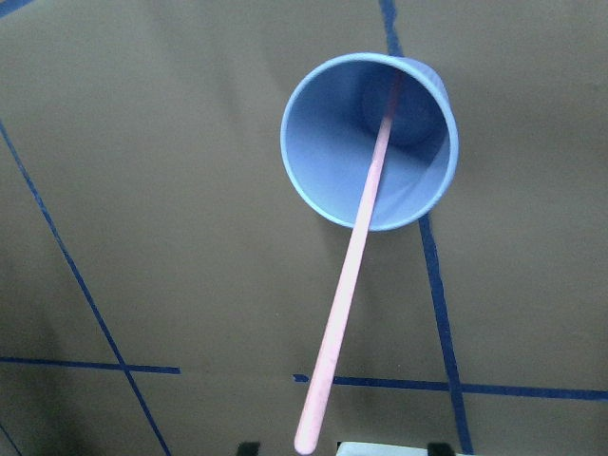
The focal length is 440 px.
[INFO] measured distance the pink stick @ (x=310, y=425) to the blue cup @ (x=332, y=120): 0.16 m.
